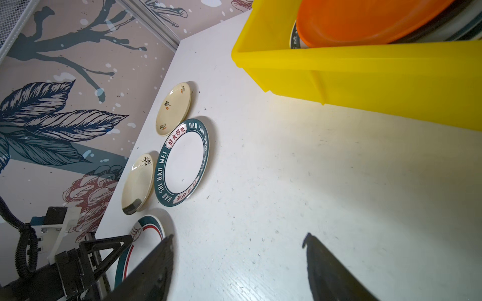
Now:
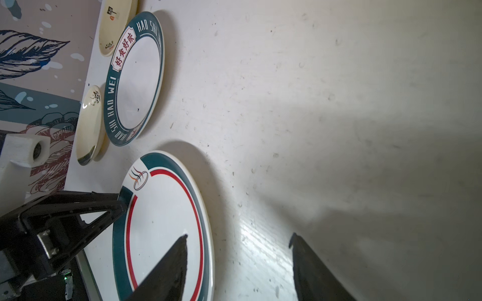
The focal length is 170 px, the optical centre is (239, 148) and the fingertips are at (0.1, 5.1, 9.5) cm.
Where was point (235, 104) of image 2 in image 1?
[253, 193]
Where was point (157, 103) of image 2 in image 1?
[201, 180]
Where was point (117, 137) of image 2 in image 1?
[164, 198]
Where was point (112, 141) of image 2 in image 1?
[159, 200]
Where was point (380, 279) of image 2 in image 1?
out of view
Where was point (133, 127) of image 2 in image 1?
[178, 193]
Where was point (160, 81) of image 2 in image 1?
[205, 166]
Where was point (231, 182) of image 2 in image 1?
[248, 245]
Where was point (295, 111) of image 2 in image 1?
[288, 206]
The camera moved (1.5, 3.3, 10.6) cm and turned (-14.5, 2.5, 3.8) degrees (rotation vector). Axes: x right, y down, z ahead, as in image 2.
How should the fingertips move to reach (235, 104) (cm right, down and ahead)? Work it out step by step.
Match in image 1: (253, 193)
Lens distortion: small, but non-square pixels can throw off triangulation
Estimated depth ≈ 15.0 cm
Right of the camera ≈ -0.4 cm
Down from the camera ≈ -3.7 cm
From the fingertips = (right, down, depth) − fingertips = (-0.4, -3.7, 15.0) − (0.1, 5.1, 9.5) = (-0.5, -8.8, 5.5) cm
Is that point where the fingertips would close? no
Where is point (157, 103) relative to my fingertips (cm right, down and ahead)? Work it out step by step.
Match in image 1: (201, 180)
Lens distortion: small, but non-square pixels can throw off triangulation
Estimated depth ≈ 22.5 cm
Right of the camera ≈ -10.8 cm
Down from the camera ≈ -5.6 cm
From the fingertips = (right, down, depth) − fingertips = (-10.8, -5.6, 22.5) − (0.1, 5.1, 9.5) = (-10.9, -10.7, 13.0) cm
Is that point where the fingertips would close? no
